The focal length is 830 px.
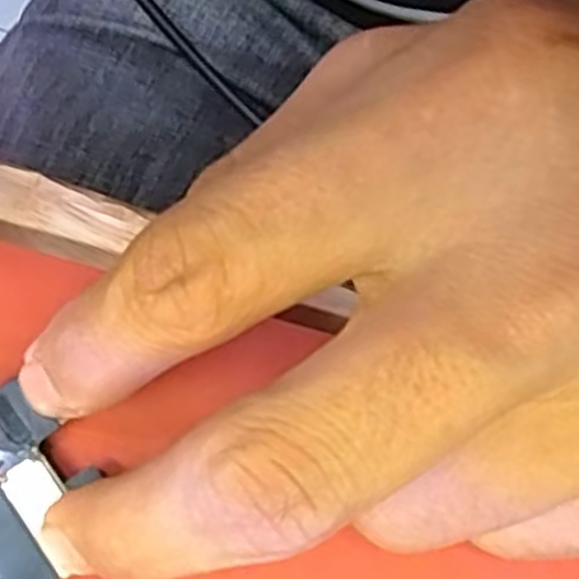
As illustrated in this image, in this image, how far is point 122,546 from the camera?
0.109m

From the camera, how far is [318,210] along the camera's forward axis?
0.103m

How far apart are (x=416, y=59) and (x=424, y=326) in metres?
0.031

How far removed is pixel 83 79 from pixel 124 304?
0.233 m

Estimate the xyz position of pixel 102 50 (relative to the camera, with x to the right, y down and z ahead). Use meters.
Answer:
(-0.074, -0.093, 0.330)

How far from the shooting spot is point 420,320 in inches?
3.82

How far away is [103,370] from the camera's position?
12.1 centimetres

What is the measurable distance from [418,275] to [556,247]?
0.016 metres

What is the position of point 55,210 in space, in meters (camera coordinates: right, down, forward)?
(-0.048, -0.016, 0.169)

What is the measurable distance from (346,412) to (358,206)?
0.025 m

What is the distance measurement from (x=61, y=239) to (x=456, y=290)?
0.314 feet

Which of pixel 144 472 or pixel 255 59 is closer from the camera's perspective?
pixel 144 472

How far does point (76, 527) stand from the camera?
0.116 metres

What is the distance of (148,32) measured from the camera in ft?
1.097

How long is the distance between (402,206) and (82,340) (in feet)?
0.166

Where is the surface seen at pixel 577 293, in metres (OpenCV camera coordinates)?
(0.031, 0.001, 0.095)

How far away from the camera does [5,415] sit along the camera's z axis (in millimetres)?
142

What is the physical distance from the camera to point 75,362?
0.402ft

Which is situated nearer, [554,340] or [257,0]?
[554,340]

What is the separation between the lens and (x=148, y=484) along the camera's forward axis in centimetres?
10.6

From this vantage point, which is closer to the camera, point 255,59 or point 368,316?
point 368,316
